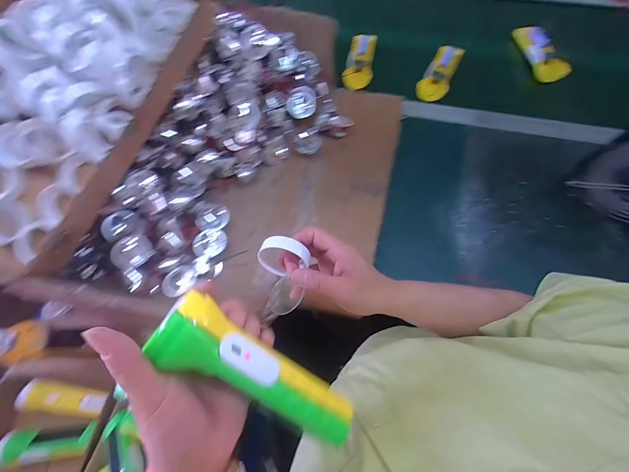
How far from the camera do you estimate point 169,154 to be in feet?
1.392

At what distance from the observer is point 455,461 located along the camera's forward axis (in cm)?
18.9

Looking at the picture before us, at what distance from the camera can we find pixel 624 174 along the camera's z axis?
1.404 ft

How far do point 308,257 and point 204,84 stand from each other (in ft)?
1.072

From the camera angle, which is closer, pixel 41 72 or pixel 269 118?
pixel 41 72

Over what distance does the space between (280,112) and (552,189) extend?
0.514m

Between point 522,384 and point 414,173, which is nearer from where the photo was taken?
point 522,384

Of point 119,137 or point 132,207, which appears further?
point 132,207

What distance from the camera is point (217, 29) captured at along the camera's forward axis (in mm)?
406

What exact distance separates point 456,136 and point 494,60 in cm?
36.3

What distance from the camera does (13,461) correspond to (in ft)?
1.604

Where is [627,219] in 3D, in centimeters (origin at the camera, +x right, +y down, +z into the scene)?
(50.6, -2.6, 43.9)

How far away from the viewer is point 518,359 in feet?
0.714

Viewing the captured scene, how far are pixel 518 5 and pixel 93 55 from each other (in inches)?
32.85

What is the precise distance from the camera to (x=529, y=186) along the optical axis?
518 mm

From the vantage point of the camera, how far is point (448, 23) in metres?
0.787

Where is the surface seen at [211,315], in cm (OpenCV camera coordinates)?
(-7.2, 5.5, 18.9)

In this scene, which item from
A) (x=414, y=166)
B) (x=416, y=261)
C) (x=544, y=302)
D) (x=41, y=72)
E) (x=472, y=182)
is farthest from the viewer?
(x=416, y=261)

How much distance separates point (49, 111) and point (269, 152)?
11.42 inches

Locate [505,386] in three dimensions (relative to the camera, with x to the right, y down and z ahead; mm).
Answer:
(142, 112, 203)

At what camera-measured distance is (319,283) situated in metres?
0.262

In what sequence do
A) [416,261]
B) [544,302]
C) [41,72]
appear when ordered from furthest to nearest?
[416,261] → [41,72] → [544,302]

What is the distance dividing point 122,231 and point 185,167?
0.132 meters
